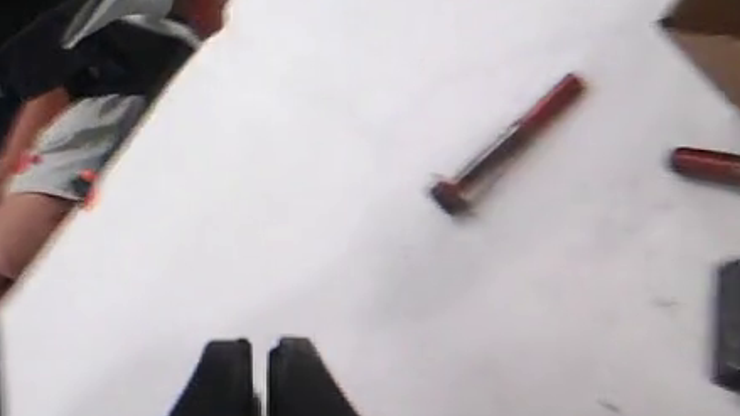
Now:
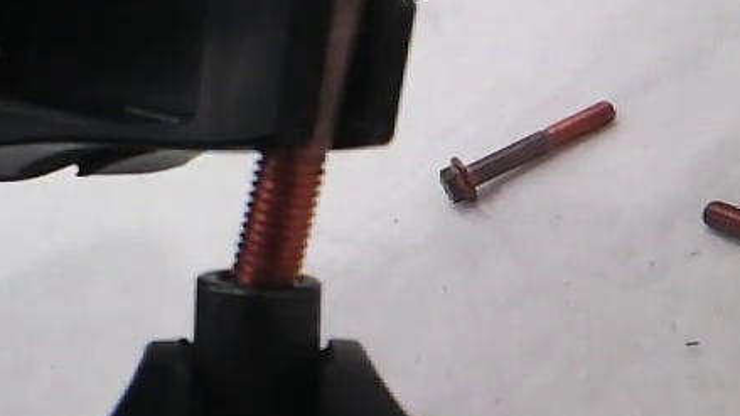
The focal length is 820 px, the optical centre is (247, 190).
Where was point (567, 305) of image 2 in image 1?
[560, 294]
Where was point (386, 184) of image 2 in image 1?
[396, 213]
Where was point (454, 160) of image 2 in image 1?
[439, 176]
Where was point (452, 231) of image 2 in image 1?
[455, 245]
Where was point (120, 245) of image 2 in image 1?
[195, 335]
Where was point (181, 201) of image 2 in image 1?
[237, 279]
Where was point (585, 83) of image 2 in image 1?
[554, 56]
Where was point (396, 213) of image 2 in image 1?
[408, 240]
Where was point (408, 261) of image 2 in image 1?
[422, 287]
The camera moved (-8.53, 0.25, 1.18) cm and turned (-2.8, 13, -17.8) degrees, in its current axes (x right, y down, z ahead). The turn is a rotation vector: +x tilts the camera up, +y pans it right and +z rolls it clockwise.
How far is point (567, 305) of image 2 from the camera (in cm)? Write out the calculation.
In image 1: (560, 294)
Lens distortion: small
With the camera's turn undone = (560, 294) rotated by (2.8, -13, 17.8) degrees = (325, 307)
Disparity in x = 325 - 567 = -242 px
Pixels from centre = 325 - 247 = 78 px
Depth = (focal length * move right - pixels from centre * move ahead) / disparity = (820 * (-8.53) - 78 * 1.18) / (-242) = (-6994.6 - 92.04) / (-242) = -7086.64 / (-242) = 29.3 cm
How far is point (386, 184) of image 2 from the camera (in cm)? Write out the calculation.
In image 1: (396, 213)
Lens distortion: small
With the camera's turn undone = (396, 213) rotated by (2.8, -13, 17.8) degrees = (203, 189)
Disparity in x = 203 - 386 = -183 px
Pixels from centre = 203 - 247 = -44 px
Depth = (focal length * move right - pixels from centre * move ahead) / disparity = (820 * (-8.53) - (-44) * 1.18) / (-183) = (-6994.6 - (-51.92)) / (-183) = -6942.68 / (-183) = 37.9 cm
